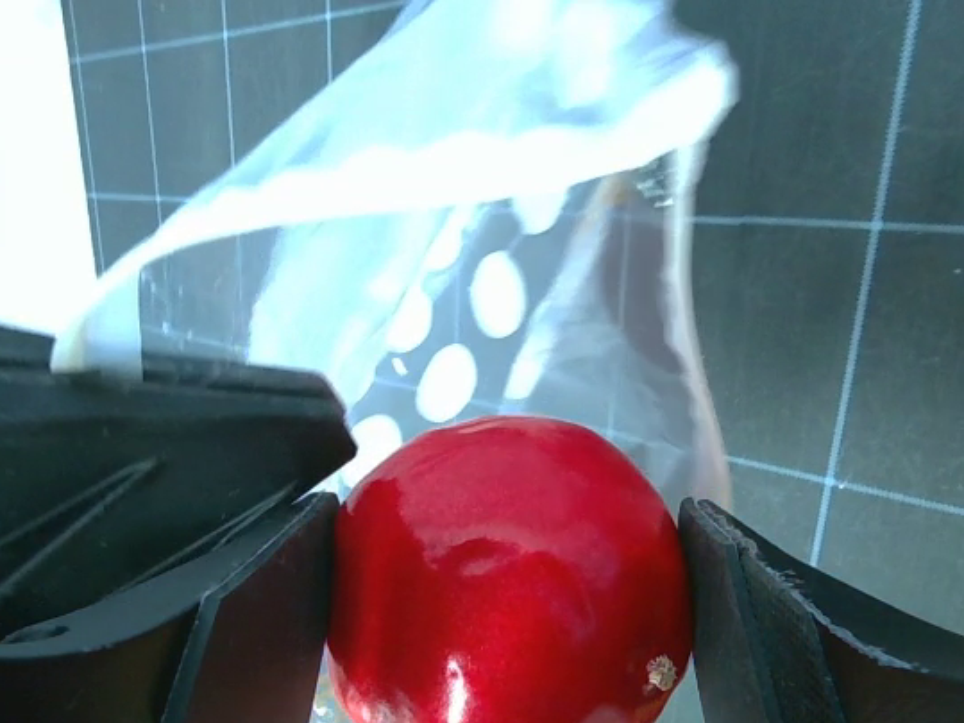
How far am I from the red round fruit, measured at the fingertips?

0.038m

